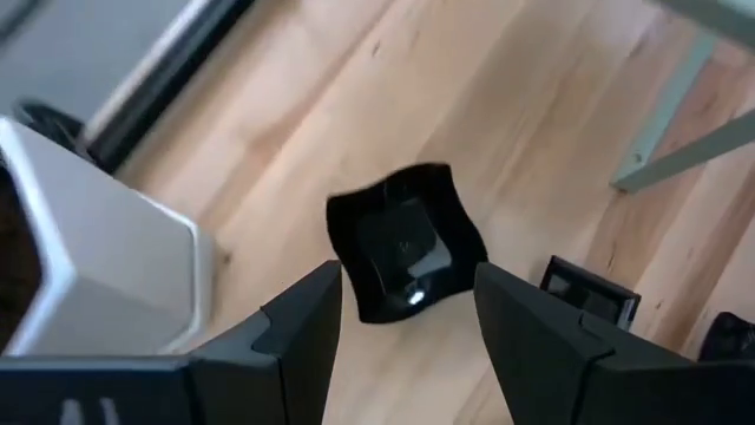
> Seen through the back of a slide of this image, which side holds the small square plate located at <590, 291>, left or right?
left
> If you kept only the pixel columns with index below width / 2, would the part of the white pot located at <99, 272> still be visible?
yes
